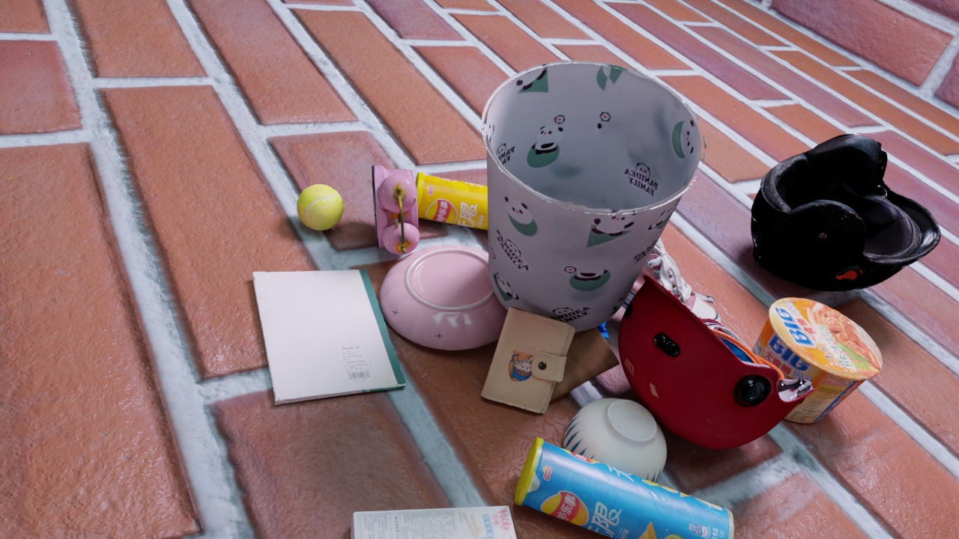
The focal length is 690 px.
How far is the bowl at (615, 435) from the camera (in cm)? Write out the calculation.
Endpoints: (567, 426), (665, 464)
Actual size ~ 11.9 cm
Size in the image = sqrt((665 - 567)**2 + (464 - 426)**2) = 105 px
Distance = focal length * actual size / size in the image = 690 * 11.9 / 105 = 78.2 cm
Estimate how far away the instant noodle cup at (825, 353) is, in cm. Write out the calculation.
Endpoints: (771, 304), (845, 398)
Actual size ~ 16.1 cm
Size in the image = sqrt((845 - 771)**2 + (398 - 304)**2) = 120 px
Distance = focal length * actual size / size in the image = 690 * 16.1 / 120 = 92.6 cm
